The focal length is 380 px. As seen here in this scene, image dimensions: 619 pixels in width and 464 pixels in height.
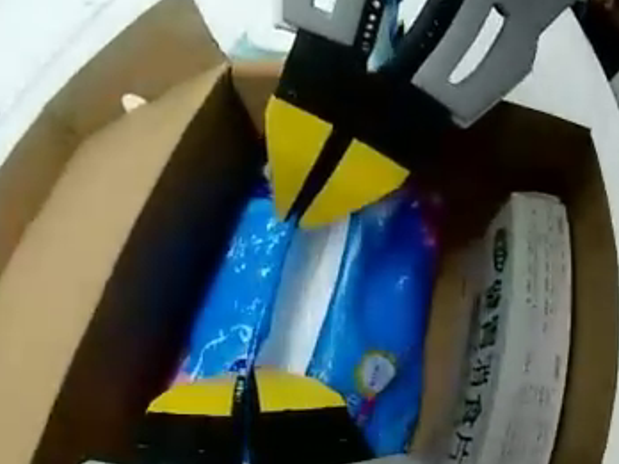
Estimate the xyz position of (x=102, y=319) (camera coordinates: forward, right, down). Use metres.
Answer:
(0.094, -0.058, 0.026)

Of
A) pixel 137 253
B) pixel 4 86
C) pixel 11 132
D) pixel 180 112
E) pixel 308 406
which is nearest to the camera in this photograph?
pixel 308 406

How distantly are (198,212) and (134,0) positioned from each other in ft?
1.222

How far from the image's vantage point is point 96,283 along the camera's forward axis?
0.096m

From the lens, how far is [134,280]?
10.6 cm

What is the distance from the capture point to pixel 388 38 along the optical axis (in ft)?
0.353

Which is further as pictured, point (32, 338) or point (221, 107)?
point (221, 107)

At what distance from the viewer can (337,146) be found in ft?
0.374

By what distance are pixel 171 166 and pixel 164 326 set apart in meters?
0.056

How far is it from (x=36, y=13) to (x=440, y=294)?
615 millimetres

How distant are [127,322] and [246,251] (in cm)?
5.4

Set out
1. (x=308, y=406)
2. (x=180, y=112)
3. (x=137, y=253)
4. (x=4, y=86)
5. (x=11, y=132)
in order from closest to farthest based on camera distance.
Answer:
1. (x=308, y=406)
2. (x=137, y=253)
3. (x=180, y=112)
4. (x=11, y=132)
5. (x=4, y=86)

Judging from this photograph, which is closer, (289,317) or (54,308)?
(54,308)

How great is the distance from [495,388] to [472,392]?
2.0cm

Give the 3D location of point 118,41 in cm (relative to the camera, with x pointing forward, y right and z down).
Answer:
(14.6, -8.8, -9.1)

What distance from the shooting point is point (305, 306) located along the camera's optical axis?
5.38 inches

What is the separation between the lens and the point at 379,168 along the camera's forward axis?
112mm

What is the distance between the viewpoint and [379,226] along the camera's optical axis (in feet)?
0.475

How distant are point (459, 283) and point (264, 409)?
5.04 inches

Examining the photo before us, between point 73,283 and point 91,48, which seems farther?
point 91,48

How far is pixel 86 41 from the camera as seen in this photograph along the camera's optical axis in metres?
0.313

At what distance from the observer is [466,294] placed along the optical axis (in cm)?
16.8

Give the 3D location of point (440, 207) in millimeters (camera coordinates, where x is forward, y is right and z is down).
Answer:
(167, 61, -11)
